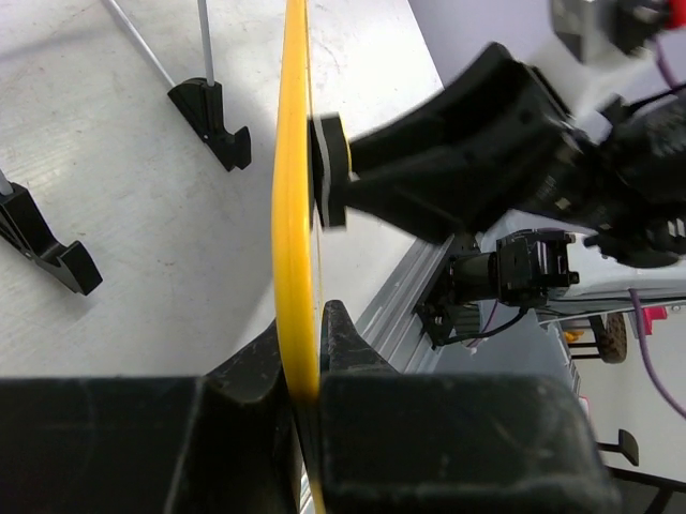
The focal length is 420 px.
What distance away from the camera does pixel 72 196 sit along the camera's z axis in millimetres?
249

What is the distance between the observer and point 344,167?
22.2cm

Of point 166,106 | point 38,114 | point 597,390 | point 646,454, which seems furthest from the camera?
point 597,390

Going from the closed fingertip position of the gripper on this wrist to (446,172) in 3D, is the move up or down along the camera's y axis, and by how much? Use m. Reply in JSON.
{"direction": "up", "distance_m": 0.064}

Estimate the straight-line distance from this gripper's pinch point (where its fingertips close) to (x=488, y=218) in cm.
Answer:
13.6

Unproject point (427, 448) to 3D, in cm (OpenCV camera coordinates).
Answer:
(0.7, 1.4, 3.1)

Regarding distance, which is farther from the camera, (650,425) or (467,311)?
(650,425)

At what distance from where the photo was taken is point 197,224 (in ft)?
1.013

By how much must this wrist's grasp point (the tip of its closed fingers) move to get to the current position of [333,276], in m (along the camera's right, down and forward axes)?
(0.004, -0.001, 0.260)

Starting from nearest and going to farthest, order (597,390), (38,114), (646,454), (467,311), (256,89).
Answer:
(38,114)
(256,89)
(467,311)
(646,454)
(597,390)

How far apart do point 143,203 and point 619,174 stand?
302 mm

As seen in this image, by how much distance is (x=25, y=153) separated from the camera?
0.234 metres

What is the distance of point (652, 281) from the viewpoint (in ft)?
1.472

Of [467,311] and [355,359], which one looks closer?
[355,359]

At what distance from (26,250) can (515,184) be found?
25.9 cm

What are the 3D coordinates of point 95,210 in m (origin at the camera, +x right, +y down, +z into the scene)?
(-0.148, -0.031, 0.258)

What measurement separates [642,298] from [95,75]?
824 mm

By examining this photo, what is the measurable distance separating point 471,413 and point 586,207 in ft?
0.910

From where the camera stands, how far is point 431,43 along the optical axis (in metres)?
0.677

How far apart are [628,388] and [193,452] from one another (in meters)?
2.958

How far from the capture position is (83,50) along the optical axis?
0.266 metres

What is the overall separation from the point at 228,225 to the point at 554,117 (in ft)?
0.759

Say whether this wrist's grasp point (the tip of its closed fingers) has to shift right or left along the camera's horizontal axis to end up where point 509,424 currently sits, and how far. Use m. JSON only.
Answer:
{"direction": "right", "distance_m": 0.019}

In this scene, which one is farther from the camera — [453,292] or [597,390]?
[597,390]

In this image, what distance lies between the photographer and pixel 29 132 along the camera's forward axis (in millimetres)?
238

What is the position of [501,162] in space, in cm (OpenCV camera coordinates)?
(8.5, -5.0, 21.4)

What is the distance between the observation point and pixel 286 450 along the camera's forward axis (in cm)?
7.4
